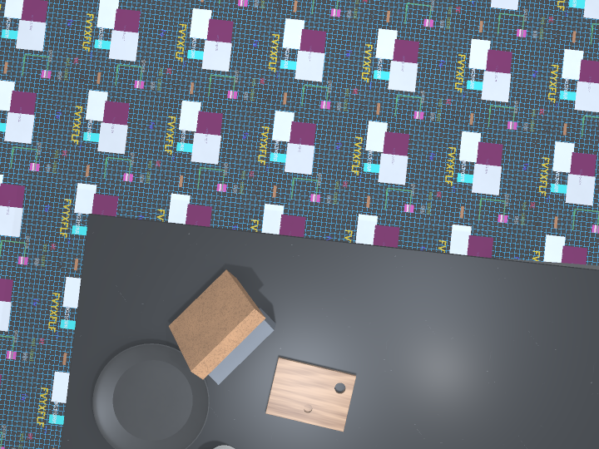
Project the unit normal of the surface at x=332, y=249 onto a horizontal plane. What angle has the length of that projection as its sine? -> About 0°.
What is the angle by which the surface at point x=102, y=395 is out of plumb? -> About 68°.
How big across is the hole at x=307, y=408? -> About 1.6 cm.
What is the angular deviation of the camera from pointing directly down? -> About 2°.
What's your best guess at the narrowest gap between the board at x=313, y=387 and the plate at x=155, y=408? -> About 10.4 cm.
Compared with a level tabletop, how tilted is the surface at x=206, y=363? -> About 38°.
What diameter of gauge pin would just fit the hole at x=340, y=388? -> About 2.0 cm.
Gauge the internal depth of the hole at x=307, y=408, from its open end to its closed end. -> About 0.6 cm.
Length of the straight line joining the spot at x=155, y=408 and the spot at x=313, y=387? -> About 29.6 cm.
